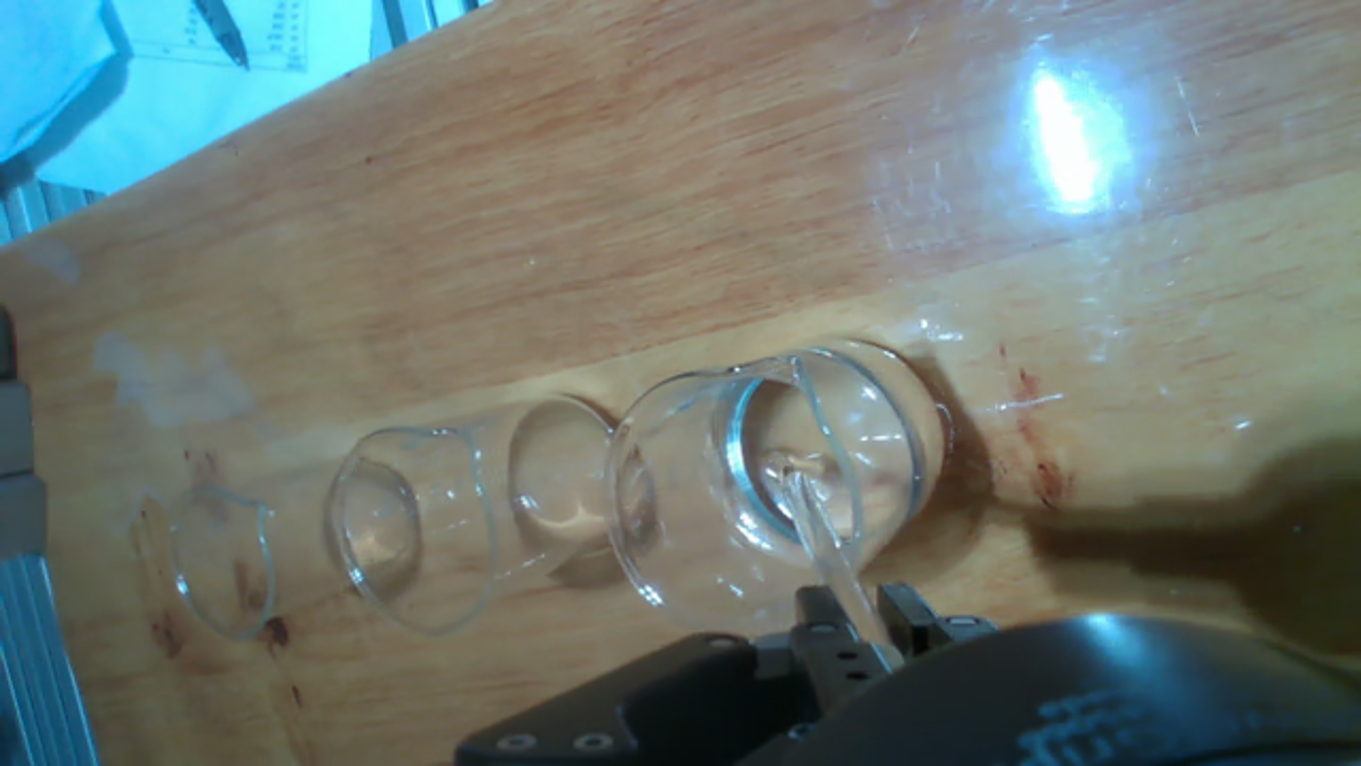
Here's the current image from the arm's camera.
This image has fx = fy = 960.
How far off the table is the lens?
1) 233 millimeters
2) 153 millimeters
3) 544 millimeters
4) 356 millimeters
4
